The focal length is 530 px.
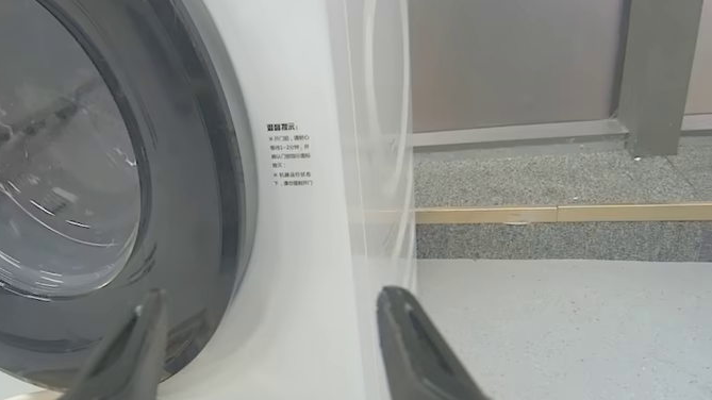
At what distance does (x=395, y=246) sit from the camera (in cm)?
64.8

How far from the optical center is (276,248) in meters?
0.416

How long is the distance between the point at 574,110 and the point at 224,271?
109.0 centimetres

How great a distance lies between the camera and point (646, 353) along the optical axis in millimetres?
843

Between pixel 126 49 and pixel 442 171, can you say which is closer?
pixel 126 49

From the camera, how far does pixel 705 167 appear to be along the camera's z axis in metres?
1.142

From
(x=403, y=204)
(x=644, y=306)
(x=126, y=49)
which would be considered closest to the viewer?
(x=126, y=49)

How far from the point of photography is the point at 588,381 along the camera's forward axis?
794 mm

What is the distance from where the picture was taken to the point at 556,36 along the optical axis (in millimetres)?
1211

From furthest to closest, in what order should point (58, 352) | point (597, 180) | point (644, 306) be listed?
1. point (597, 180)
2. point (644, 306)
3. point (58, 352)

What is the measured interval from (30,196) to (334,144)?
342 mm

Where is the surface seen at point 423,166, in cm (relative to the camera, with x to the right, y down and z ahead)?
(15.0, -7.8, 126.8)

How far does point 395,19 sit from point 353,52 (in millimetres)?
248

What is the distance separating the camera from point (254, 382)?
1.588 feet

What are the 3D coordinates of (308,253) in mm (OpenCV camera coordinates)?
(-39, 42, 412)

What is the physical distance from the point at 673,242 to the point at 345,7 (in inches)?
36.36

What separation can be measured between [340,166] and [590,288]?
2.567ft

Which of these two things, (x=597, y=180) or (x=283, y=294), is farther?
(x=597, y=180)

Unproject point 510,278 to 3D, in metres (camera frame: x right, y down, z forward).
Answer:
(0.291, 0.152, 1.060)

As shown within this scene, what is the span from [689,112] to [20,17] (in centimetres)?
127.8

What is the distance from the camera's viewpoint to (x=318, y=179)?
385 millimetres

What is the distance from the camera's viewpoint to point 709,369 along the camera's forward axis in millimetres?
804
